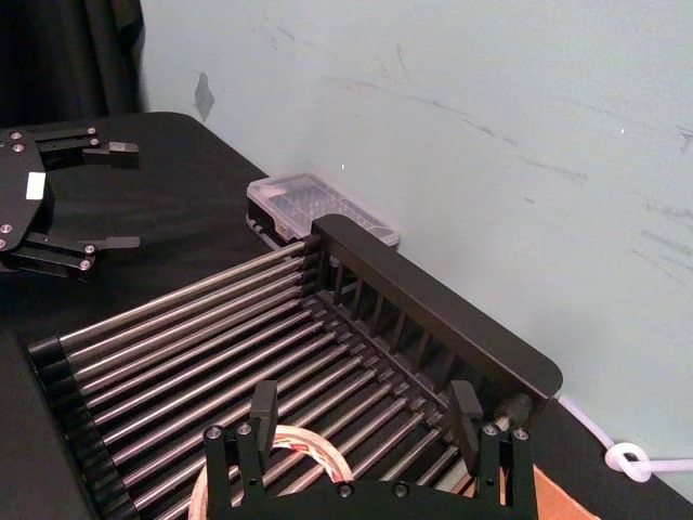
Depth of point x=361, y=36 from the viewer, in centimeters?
38.6 cm
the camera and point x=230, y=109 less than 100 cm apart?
Yes
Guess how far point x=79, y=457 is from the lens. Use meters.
0.247 m
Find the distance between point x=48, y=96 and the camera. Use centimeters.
80.2 cm
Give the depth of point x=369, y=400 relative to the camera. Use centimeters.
31.2 cm
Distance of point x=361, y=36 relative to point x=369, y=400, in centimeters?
31.7 cm
